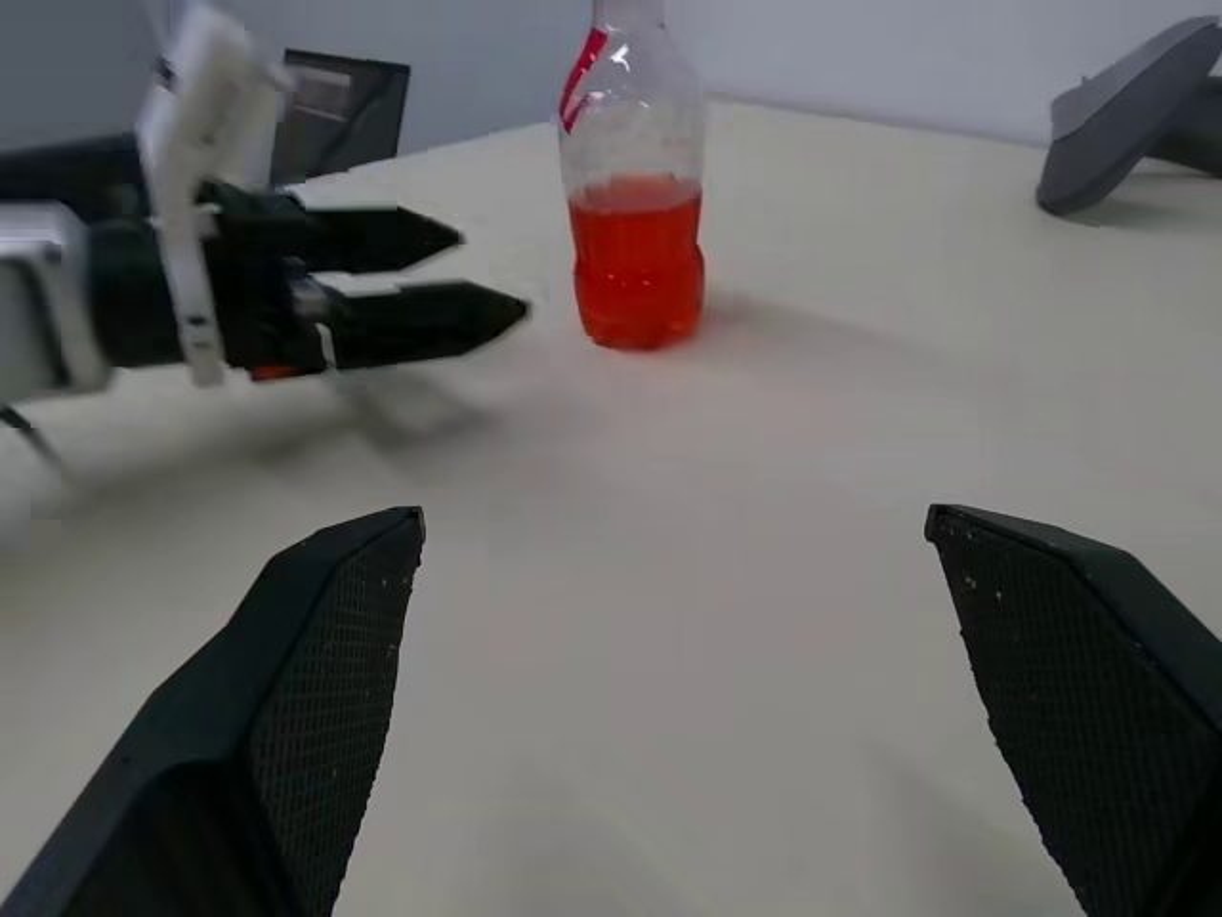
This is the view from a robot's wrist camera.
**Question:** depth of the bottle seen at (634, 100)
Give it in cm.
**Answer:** 29 cm

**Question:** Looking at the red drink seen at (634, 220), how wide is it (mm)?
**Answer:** 57 mm

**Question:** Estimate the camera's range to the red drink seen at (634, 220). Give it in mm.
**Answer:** 311 mm

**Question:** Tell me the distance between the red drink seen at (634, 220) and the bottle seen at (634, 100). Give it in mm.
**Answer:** 45 mm

